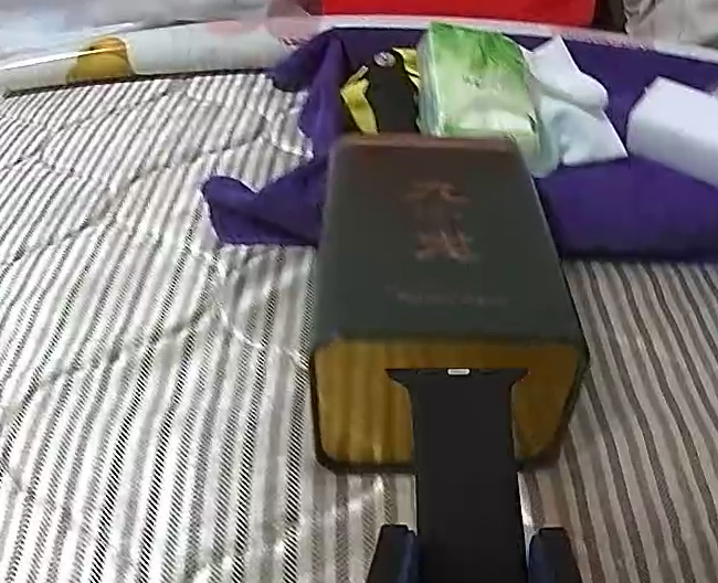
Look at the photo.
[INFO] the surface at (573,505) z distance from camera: 209 mm
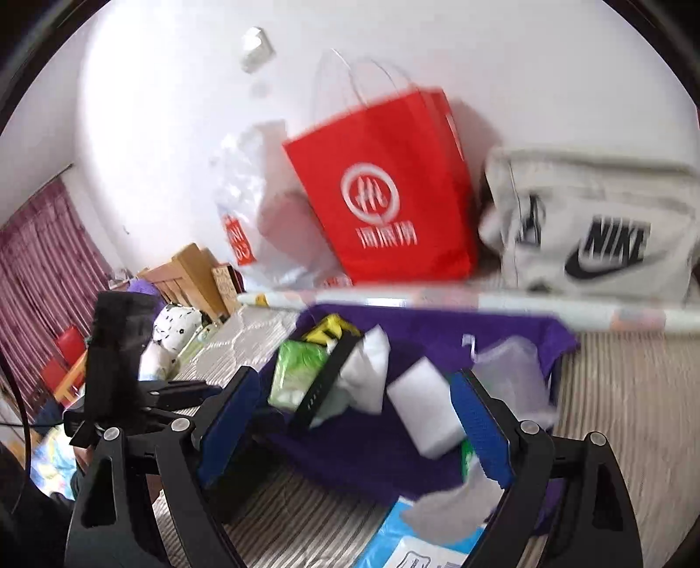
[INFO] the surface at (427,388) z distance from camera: 219 mm
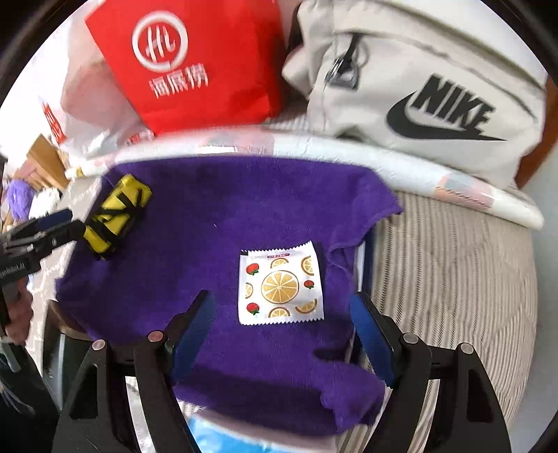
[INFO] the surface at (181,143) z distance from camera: 212 mm
